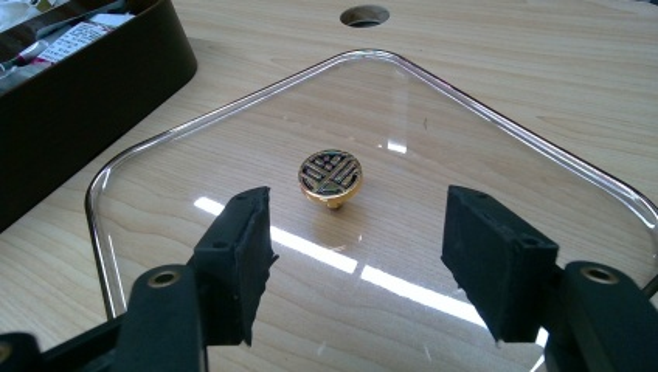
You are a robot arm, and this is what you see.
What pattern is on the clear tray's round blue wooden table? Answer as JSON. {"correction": "The table is not blue; it is a light wood colour", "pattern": "wood grain, seen through the clear tray"}
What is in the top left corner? It's a dark, open container with assorted small items inside.
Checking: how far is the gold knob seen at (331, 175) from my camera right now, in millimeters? 171 mm
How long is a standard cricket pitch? About 20 metres (22 yards).
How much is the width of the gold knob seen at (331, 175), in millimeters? 32 mm
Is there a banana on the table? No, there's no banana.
